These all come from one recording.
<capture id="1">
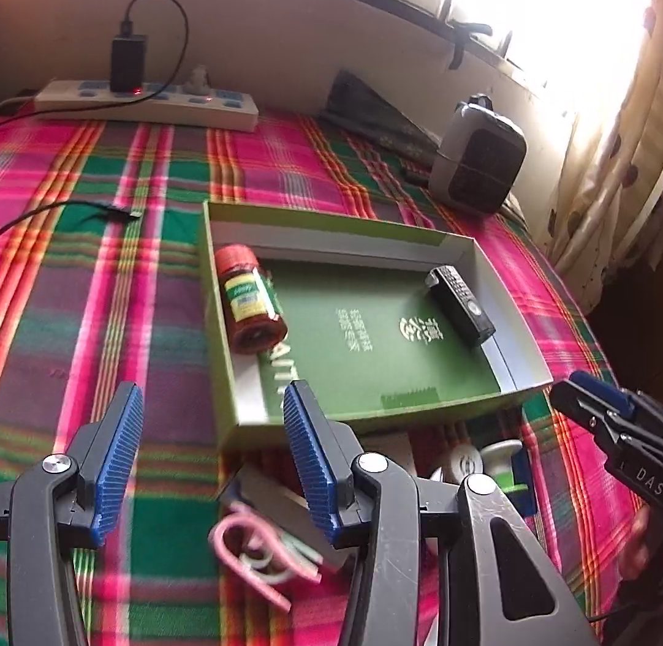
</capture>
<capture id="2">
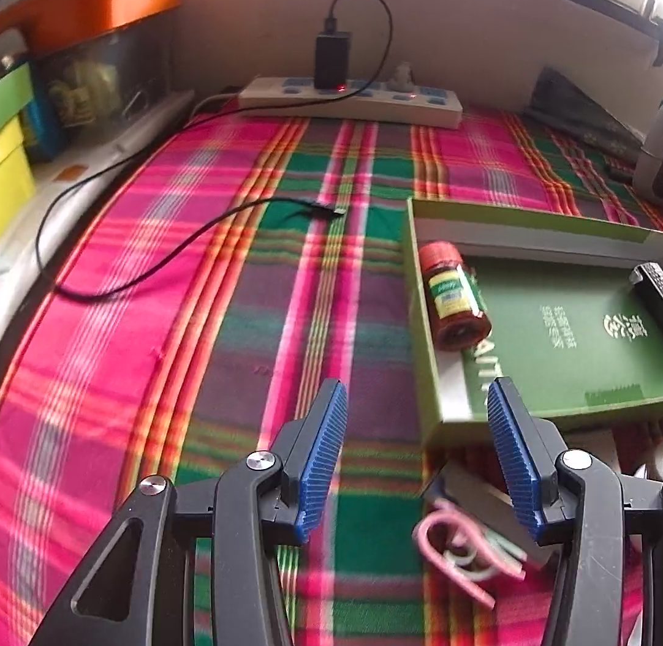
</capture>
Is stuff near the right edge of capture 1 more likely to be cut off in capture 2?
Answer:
yes
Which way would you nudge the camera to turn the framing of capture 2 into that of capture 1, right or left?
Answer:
right
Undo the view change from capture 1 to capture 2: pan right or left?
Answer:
right
